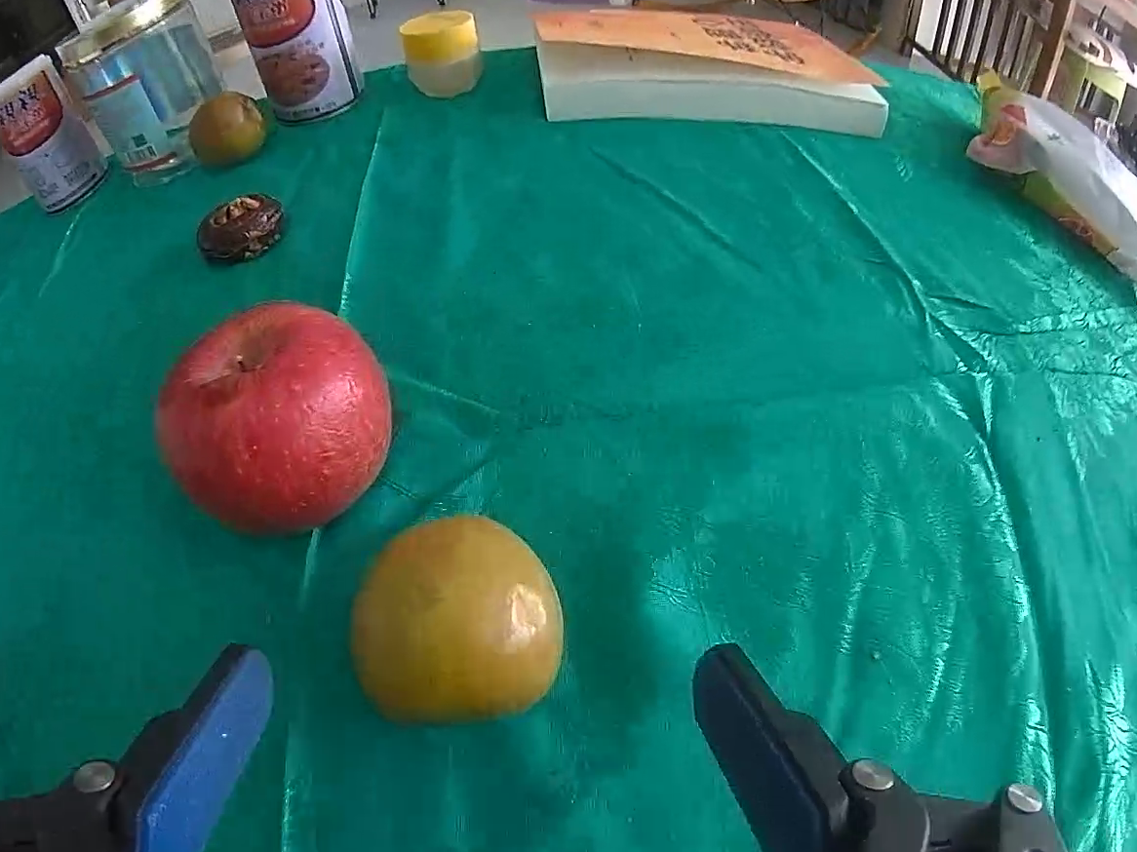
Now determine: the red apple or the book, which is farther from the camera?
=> the book
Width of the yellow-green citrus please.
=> 4.8 cm
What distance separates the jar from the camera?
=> 25.8 cm
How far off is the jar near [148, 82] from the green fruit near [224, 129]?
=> 6.5 cm
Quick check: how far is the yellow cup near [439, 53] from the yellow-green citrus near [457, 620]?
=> 32.5 cm
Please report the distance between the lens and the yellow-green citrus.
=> 12.2 cm
